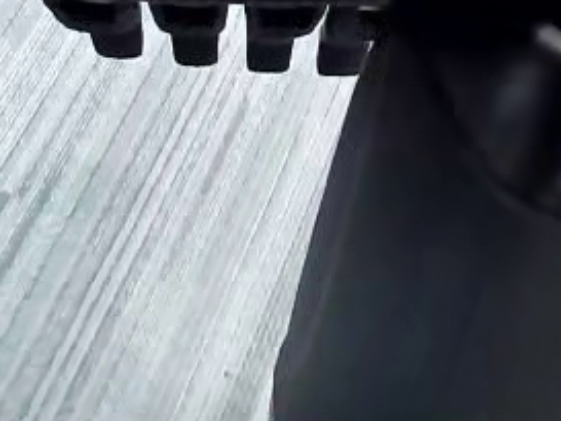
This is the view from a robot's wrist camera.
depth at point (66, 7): 112mm
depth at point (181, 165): 587mm
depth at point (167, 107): 584mm
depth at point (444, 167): 49mm
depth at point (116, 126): 560mm
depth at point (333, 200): 64mm
